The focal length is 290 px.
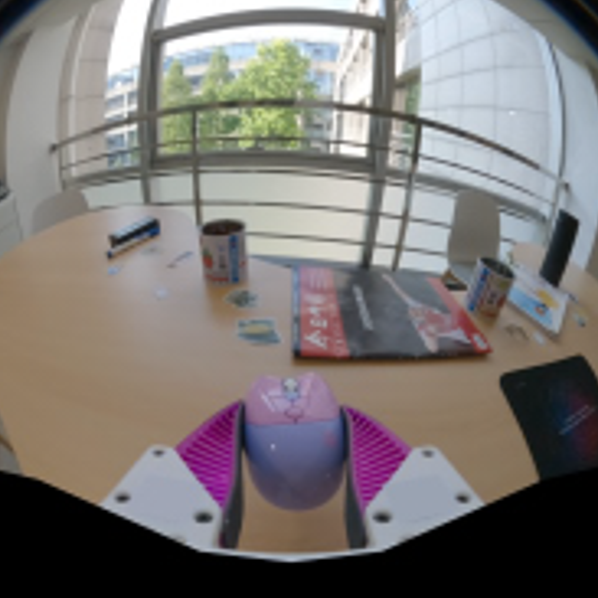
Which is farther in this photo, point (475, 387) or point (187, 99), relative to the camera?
point (187, 99)

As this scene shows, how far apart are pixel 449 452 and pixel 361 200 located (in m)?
1.668

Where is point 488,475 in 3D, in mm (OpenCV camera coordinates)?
(187, 170, 187)

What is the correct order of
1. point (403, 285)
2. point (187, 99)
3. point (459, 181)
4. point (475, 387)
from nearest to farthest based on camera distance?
point (475, 387)
point (403, 285)
point (187, 99)
point (459, 181)

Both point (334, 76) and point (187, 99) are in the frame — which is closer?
point (334, 76)

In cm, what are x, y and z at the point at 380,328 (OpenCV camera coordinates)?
(10.7, 3.8, 36.2)

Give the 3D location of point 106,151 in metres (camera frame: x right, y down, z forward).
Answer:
(-1.446, -1.124, 1.562)

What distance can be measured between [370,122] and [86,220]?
5.003 ft

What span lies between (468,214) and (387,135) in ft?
2.164

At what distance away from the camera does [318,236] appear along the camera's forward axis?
184.0cm

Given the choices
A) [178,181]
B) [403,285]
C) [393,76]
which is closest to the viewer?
[403,285]

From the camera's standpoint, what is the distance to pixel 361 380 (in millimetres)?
295

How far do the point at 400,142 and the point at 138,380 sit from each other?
67.66 inches

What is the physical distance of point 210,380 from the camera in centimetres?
28.1

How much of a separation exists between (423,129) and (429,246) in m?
0.780

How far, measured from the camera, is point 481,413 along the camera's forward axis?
252mm

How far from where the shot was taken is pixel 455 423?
0.245 metres

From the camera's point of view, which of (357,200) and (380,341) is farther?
(357,200)

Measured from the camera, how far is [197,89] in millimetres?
1326

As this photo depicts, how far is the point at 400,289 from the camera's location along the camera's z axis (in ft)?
1.465

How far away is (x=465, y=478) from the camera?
0.190 meters

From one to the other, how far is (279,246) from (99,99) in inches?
74.95

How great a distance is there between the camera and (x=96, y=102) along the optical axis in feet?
4.324
